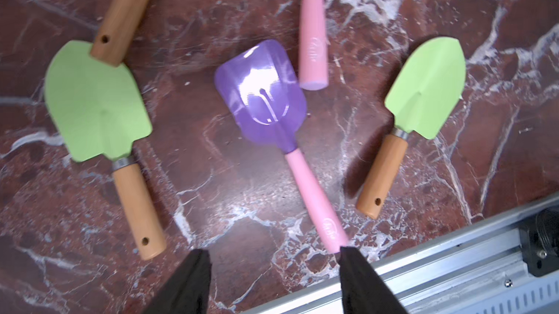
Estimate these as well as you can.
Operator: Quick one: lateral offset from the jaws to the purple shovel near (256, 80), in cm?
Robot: Just about 1.5 centimeters left.
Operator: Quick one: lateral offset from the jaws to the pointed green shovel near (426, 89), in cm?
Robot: Just about 16.4 centimeters right.
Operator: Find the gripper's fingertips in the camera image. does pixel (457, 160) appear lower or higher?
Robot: In the camera image, pixel (457, 160) appears higher than the gripper's fingertips.
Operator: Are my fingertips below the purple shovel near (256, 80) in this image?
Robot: Yes.
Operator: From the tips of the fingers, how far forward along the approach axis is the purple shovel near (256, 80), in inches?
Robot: Close to 6.3 inches.
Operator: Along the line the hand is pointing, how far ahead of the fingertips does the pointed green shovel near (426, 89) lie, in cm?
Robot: 18.8 centimeters from the fingertips.
